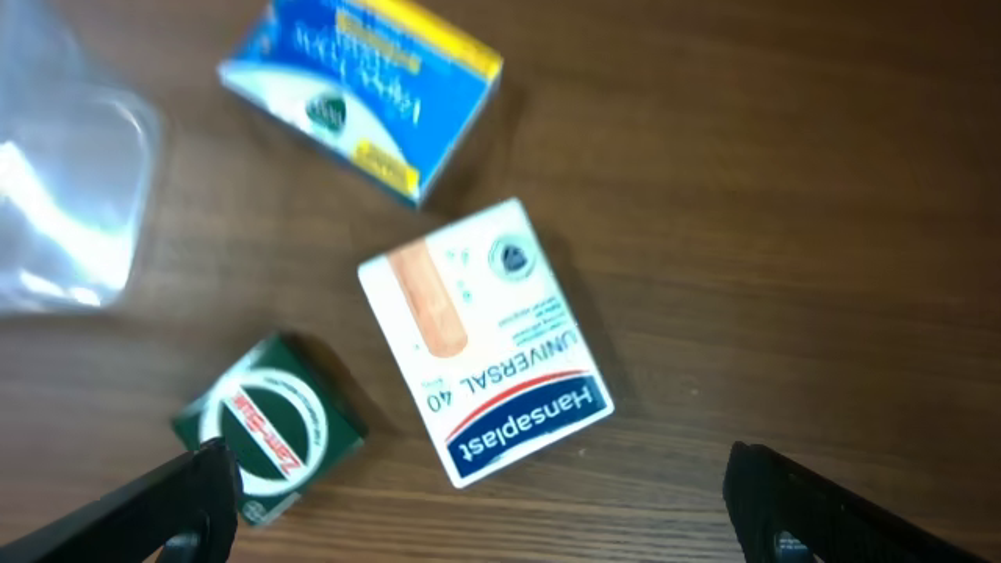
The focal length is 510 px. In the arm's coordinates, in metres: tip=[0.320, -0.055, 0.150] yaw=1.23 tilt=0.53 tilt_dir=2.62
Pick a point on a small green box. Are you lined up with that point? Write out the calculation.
Small green box: at (269, 430)
Where the gripper would land: (466, 385)
Offset right in the image ≈ -0.088 m
Offset up in the image ≈ -0.022 m
Image right, in the arm's axes = (cos(yaw), sin(yaw)) = (cos(1.23), sin(1.23)) = (0.334, 0.942)
Image up, in the arm's axes = (-sin(yaw), cos(yaw)) = (-0.942, 0.334)
Move = offset right × image right + offset up × image up = -0.088 × (0.334, 0.942) + (-0.022) × (-0.942, 0.334) = (-0.009, -0.090) m
Goal = tip + move = (0.320, -0.055) + (-0.009, -0.090) = (0.311, -0.145) m
Distance to move = √((-0.009)² + (-0.090)²) = 0.090 m
Lined up (within 0.02 m)? 0.090 ≥ 0.02, so no
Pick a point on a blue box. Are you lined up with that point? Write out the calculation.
Blue box: at (363, 82)
Where the gripper would land: (466, 385)
Offset right in the image ≈ -0.050 m
Offset up in the image ≈ 0.144 m
Image right, in the arm's axes = (cos(yaw), sin(yaw)) = (cos(1.23), sin(1.23)) = (0.334, 0.942)
Image up, in the arm's axes = (-sin(yaw), cos(yaw)) = (-0.942, 0.334)
Move = offset right × image right + offset up × image up = -0.050 × (0.334, 0.942) + 0.144 × (-0.942, 0.334) = (-0.152, 0.001) m
Goal = tip + move = (0.320, -0.055) + (-0.152, 0.001) = (0.168, -0.054) m
Distance to move = √((-0.152)² + 0.001²) = 0.152 m
Lined up (within 0.02 m)? 0.152 ≥ 0.02, so no
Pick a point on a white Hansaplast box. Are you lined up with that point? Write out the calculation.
White Hansaplast box: at (487, 344)
Where the gripper would land: (466, 385)
Offset right in the image ≈ 0.010 m
Offset up in the image ≈ 0.017 m
Image right, in the arm's axes = (cos(yaw), sin(yaw)) = (cos(1.23), sin(1.23)) = (0.334, 0.942)
Image up, in the arm's axes = (-sin(yaw), cos(yaw)) = (-0.942, 0.334)
Move = offset right × image right + offset up × image up = 0.010 × (0.334, 0.942) + 0.017 × (-0.942, 0.334) = (-0.013, 0.015) m
Goal = tip + move = (0.320, -0.055) + (-0.013, 0.015) = (0.307, -0.040) m
Distance to move = √((-0.013)² + 0.015²) = 0.01985 m
Lined up (within 0.02 m)? 0.01985 < 0.02, so yes
